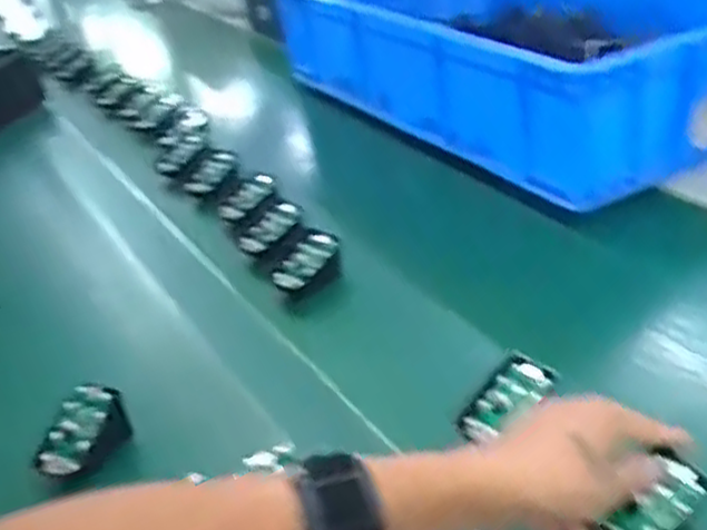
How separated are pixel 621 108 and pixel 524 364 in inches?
13.75

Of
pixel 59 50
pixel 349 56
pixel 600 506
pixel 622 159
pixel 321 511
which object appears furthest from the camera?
pixel 59 50

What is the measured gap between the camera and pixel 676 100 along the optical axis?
31.83 inches

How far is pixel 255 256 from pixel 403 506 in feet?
1.597

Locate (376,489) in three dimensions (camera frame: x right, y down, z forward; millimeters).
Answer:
(10, 99, 371)

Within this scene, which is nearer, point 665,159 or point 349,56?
point 665,159

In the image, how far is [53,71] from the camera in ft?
5.120

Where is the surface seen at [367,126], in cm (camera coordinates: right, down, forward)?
(2.1, -20.2, 122.3)

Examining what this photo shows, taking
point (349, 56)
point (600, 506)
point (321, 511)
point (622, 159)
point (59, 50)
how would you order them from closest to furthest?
point (321, 511), point (600, 506), point (622, 159), point (349, 56), point (59, 50)

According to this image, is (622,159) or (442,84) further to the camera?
(442,84)

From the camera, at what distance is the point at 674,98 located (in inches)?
31.71

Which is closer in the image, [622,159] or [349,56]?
[622,159]

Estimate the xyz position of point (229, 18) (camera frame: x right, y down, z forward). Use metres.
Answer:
(-0.322, -0.643, 2.197)

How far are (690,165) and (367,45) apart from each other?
484mm

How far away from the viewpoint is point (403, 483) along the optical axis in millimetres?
375

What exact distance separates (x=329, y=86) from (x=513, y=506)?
2.829 ft

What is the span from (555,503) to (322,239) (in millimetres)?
411

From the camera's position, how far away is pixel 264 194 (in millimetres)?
905

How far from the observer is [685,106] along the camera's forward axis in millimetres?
817

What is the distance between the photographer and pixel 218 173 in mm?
1018

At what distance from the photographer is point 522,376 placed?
0.561 m

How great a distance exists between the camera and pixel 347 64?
114.5 centimetres

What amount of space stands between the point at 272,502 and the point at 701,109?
26.62 inches
